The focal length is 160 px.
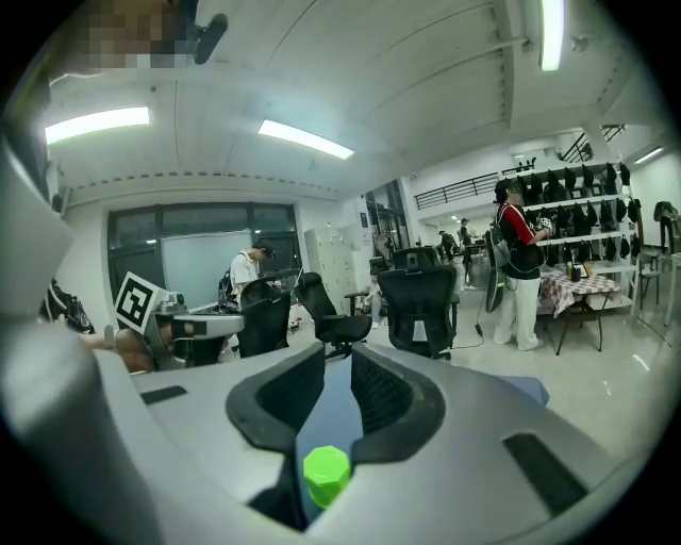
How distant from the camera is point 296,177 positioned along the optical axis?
2.905 metres

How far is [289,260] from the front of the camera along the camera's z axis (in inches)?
134.22

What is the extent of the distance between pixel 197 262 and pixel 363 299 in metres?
3.046

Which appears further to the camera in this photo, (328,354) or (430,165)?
(430,165)

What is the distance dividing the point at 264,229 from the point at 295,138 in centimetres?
206.7

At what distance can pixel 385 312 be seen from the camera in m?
2.800

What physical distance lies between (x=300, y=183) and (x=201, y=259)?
2.485 meters

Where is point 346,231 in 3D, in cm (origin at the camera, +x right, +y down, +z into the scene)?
(16.1, -79.2, 359.0)

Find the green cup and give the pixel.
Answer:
(326, 473)

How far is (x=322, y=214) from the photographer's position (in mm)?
3719

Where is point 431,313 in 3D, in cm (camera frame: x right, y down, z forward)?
(65.1, 33.4, 101.7)

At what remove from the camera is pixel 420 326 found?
3.326ft

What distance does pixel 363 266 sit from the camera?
3755 mm

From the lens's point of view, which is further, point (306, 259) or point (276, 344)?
point (306, 259)

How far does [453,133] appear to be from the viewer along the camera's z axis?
71.83 inches

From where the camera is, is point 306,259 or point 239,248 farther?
point 306,259

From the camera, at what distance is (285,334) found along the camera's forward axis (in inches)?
43.78

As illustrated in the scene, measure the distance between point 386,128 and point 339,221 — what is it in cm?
244.1
